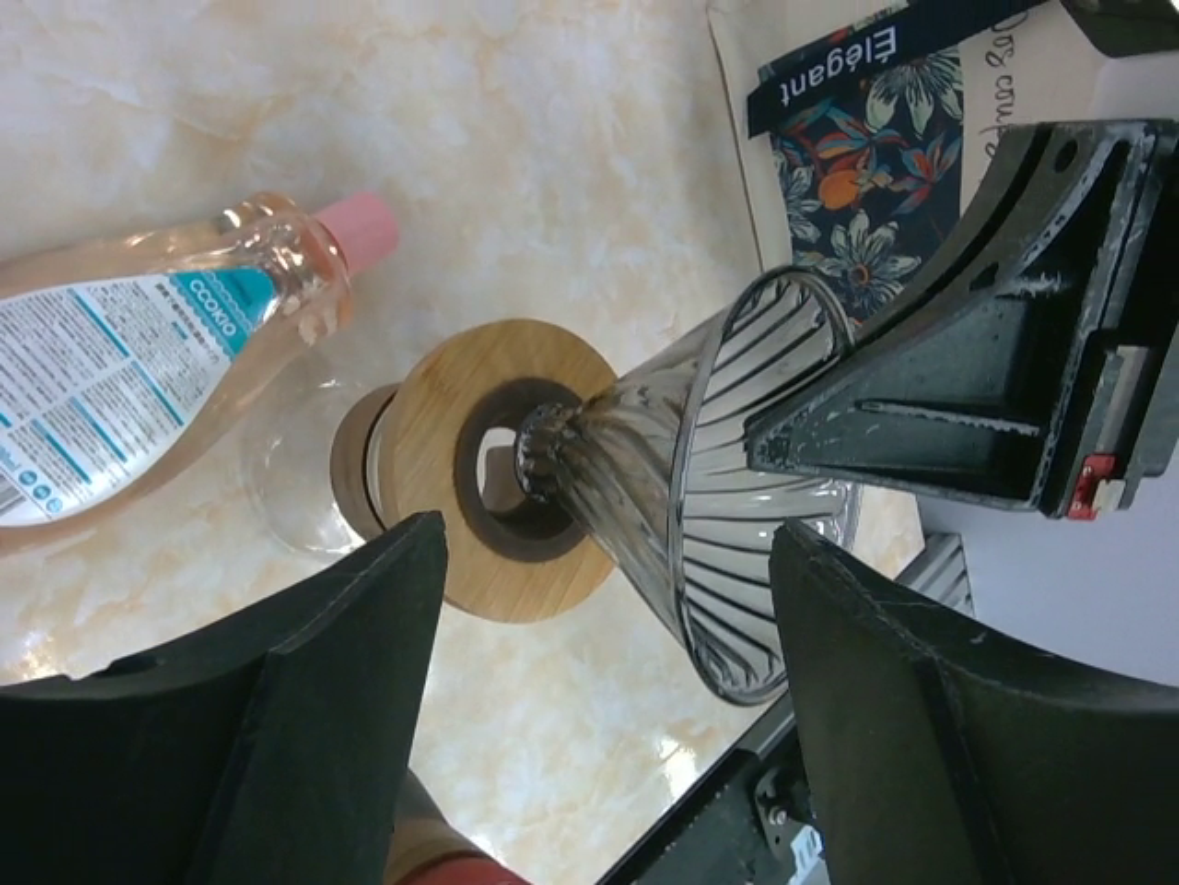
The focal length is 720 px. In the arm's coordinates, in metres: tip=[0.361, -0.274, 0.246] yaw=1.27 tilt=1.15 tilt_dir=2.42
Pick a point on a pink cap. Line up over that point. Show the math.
Pink cap: at (361, 225)
Where the gripper would land: (268, 530)
Gap right in the image ≈ 0.017 m
Gap up in the image ≈ 0.130 m
Image right, in the arm's axes = (cos(yaw), sin(yaw)) = (cos(1.27), sin(1.27)) = (0.296, 0.955)
Image up, in the arm's axes = (-sin(yaw), cos(yaw)) = (-0.955, 0.296)
Move = gap right × image right + gap up × image up = 0.017 × (0.296, 0.955) + 0.130 × (-0.955, 0.296) = (-0.119, 0.055) m
Goal = tip + move = (0.361, -0.274) + (-0.119, 0.055) = (0.242, -0.219) m
Distance to move = √((-0.119)² + 0.055²) = 0.131 m
Lined up to begin with (within 0.02 m)? 0.131 ≥ 0.02, so no
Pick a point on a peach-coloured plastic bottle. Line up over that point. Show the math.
Peach-coloured plastic bottle: at (140, 340)
Where the gripper would land: (268, 530)
Gap right in the image ≈ -0.062 m
Gap up in the image ≈ 0.066 m
Image right, in the arm's axes = (cos(yaw), sin(yaw)) = (cos(1.27), sin(1.27)) = (0.296, 0.955)
Image up, in the arm's axes = (-sin(yaw), cos(yaw)) = (-0.955, 0.296)
Move = gap right × image right + gap up × image up = -0.062 × (0.296, 0.955) + 0.066 × (-0.955, 0.296) = (-0.081, -0.040) m
Goal = tip + move = (0.361, -0.274) + (-0.081, -0.040) = (0.280, -0.314) m
Distance to move = √((-0.081)² + (-0.040)²) = 0.090 m
Lined up to begin with (within 0.02 m)? 0.090 ≥ 0.02, so no
